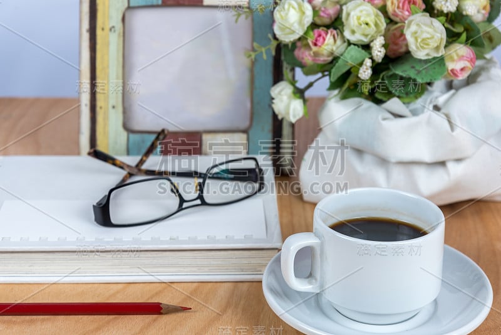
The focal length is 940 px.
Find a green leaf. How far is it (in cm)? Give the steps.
Pixel: (419, 68)
Endpoints: (389, 65), (446, 70)
Apparent size = sqrt((446 - 389)^2 + (70 - 65)^2) = 57 px
Real size: about 4.4 cm
Distance = focal length * real size / apparent size = 940 * 4.4 / 57 = 72.6 cm
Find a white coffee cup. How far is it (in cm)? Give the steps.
Pixel: (367, 261)
Endpoints: (280, 258), (442, 257)
Apparent size = sqrt((442 - 280)^2 + (258 - 257)^2) = 162 px
Real size: about 10.1 cm
Distance = focal length * real size / apparent size = 940 * 10.1 / 162 = 58.6 cm
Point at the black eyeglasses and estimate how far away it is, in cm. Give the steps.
Pixel: (170, 192)
Endpoints: (93, 205), (262, 176)
Apparent size = sqrt((262 - 93)^2 + (205 - 176)^2) = 171 px
Real size: about 13.5 cm
Distance = focal length * real size / apparent size = 940 * 13.5 / 171 = 74.2 cm
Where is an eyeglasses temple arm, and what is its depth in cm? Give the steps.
Pixel: (146, 154)
Endpoints: (118, 186), (166, 129)
Apparent size = sqrt((166 - 118)^2 + (186 - 129)^2) = 75 px
Real size: about 6.3 cm
Distance = focal length * real size / apparent size = 940 * 6.3 / 75 = 79.0 cm
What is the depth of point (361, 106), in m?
0.744
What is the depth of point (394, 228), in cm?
61.8
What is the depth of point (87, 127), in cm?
81.4
